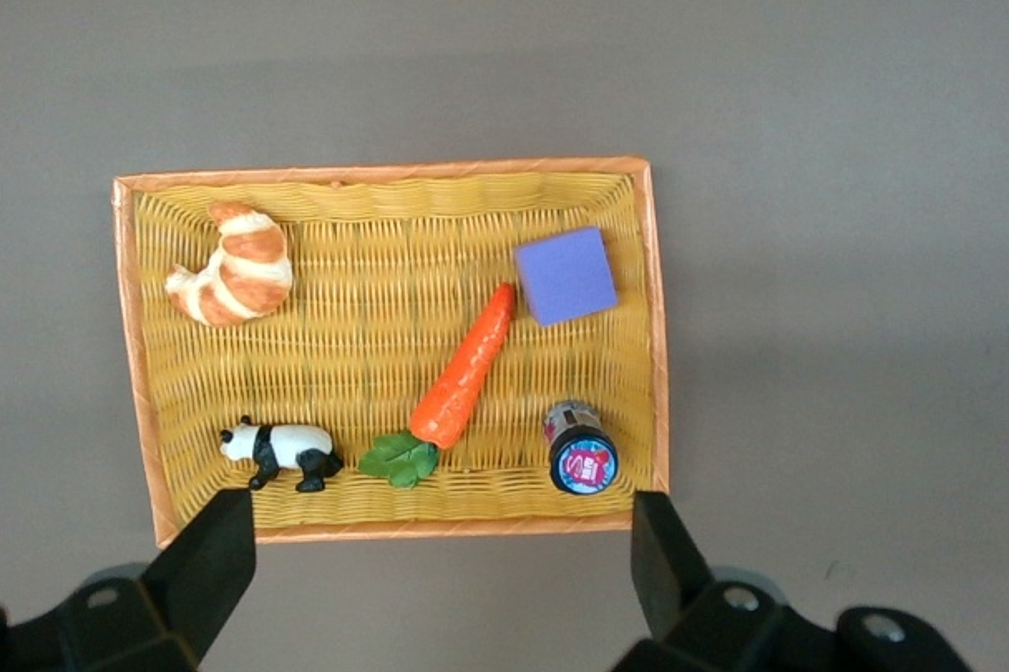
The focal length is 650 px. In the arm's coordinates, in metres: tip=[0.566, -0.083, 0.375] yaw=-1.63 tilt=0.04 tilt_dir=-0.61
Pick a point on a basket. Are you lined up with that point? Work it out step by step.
Basket: pixel (399, 246)
Spot straight below the gripper: (462, 341)
Error right in the image ≈ -0.051 m
Error up in the image ≈ 0.076 m
Image right, in the arm's axes = (cos(yaw), sin(yaw)) = (cos(-1.63), sin(-1.63)) = (-0.059, -0.998)
Image up, in the arm's axes = (-sin(yaw), cos(yaw)) = (0.998, -0.059)
Move = error right × image right + error up × image up = -0.051 × (-0.059, -0.998) + 0.076 × (0.998, -0.059) = (0.079, 0.046) m
Goal = tip + move = (0.566, -0.083) + (0.079, 0.046) = (0.645, -0.037) m
Distance to move = √(0.079² + 0.046²) = 0.091 m
Lined up (within 0.02 m)? 0.091 ≥ 0.02, so no
